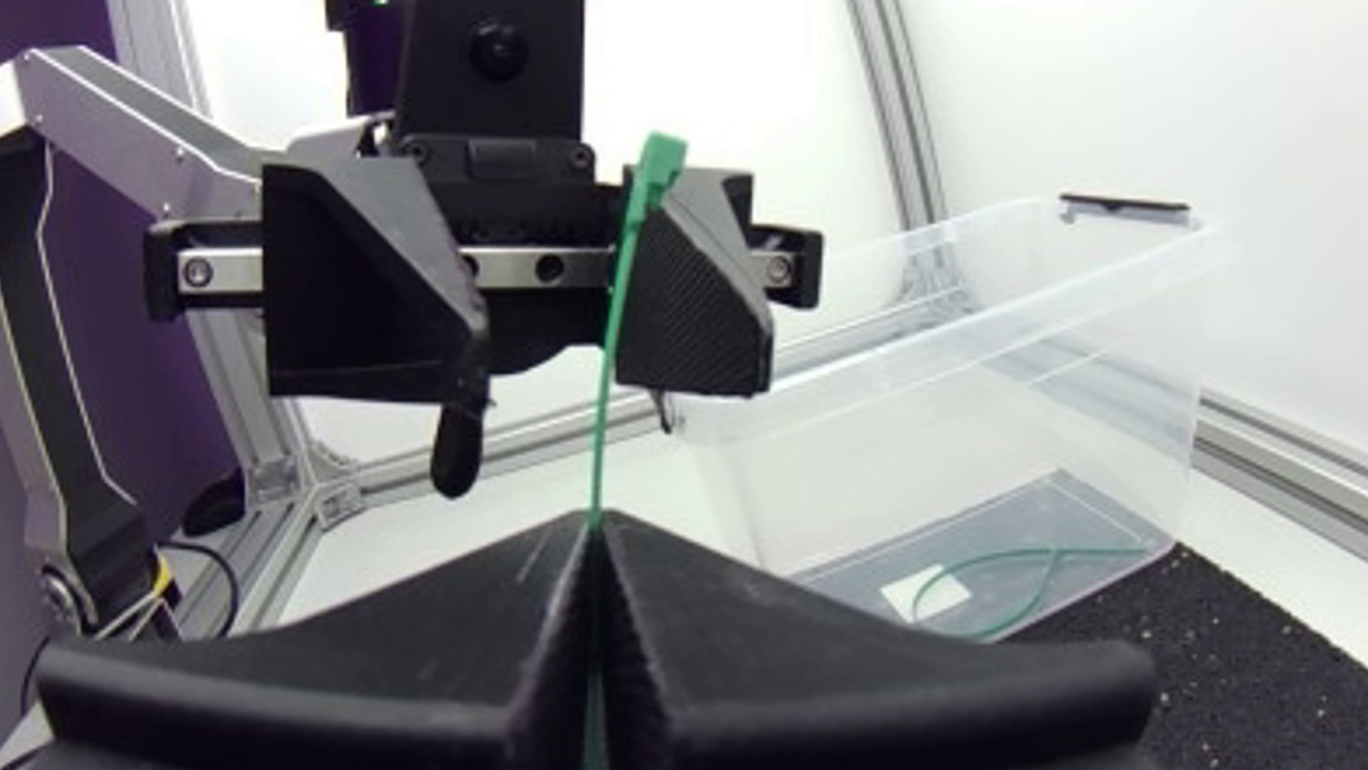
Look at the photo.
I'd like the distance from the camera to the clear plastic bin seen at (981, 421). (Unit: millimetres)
292
